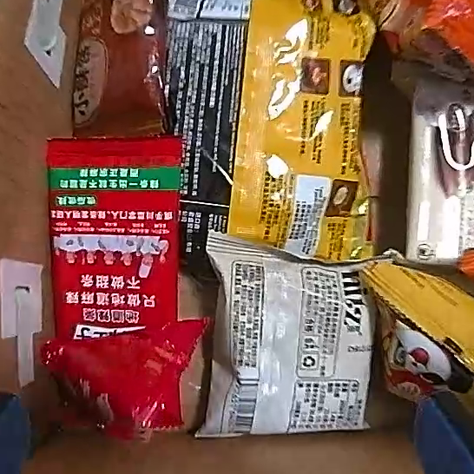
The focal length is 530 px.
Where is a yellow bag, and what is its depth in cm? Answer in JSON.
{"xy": [299, 109], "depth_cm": 22.1}
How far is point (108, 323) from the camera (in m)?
0.222
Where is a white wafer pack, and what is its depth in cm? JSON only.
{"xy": [468, 170], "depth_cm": 23.2}
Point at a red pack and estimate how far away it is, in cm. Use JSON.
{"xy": [112, 248], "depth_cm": 21.9}
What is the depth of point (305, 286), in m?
0.218
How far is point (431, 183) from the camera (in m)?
0.233
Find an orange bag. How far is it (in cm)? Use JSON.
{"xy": [424, 5], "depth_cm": 19.8}
